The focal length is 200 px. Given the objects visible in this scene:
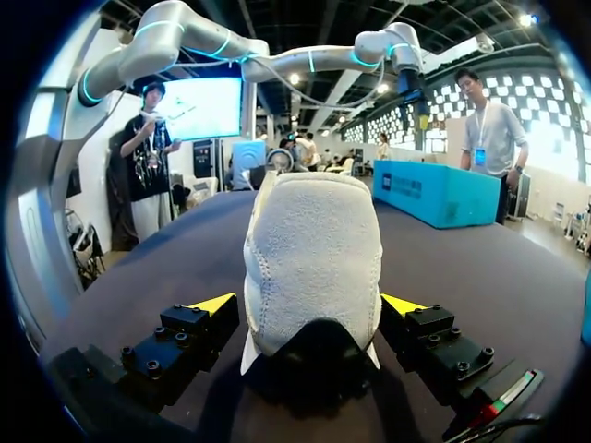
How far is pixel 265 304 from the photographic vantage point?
67mm

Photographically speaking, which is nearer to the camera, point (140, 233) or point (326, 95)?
point (140, 233)

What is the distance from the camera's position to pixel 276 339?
6.5 centimetres

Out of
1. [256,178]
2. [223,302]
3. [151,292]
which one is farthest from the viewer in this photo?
[256,178]

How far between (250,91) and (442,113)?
6.104m

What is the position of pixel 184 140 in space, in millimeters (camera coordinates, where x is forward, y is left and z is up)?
(1410, 1156, 803)

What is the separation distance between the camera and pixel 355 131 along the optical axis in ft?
22.770

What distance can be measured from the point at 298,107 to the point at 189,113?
6.148 meters

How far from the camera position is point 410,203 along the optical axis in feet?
1.517

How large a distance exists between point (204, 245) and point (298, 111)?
766.1cm

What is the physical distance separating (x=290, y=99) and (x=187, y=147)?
4.434 m

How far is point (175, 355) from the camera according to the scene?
45 millimetres

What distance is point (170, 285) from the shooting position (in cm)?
18.4

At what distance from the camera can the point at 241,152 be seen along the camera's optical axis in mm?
2773

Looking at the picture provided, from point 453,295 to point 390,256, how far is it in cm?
11.6

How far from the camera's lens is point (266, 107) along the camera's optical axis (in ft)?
19.818

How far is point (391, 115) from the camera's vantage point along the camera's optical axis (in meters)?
5.767

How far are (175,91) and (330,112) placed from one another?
6769 mm

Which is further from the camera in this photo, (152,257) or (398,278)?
(152,257)

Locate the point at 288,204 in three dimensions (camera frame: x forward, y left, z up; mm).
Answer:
(64, 7, 8)

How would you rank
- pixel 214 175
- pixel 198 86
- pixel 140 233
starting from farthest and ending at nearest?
1. pixel 214 175
2. pixel 198 86
3. pixel 140 233

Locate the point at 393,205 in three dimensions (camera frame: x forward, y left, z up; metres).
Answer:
(0.548, -0.259, 0.065)

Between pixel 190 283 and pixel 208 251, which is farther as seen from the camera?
pixel 208 251
